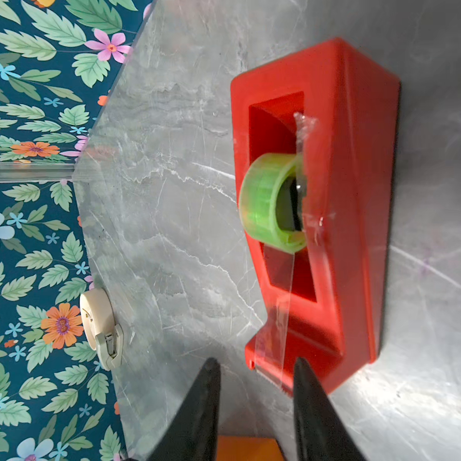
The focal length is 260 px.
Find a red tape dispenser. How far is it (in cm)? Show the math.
Location: (314, 106)
Endpoints: (313, 46), (329, 392)
Size in pixels = sqrt((329 - 313)^2 + (392 - 46)^2) = 346 px
Real size ≈ 14.2 cm
Depth = focal length * real size / size in pixels = 260 * 14.2 / 346 = 10.7 cm
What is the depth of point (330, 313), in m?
0.122
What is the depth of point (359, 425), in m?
0.177
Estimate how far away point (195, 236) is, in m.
0.295
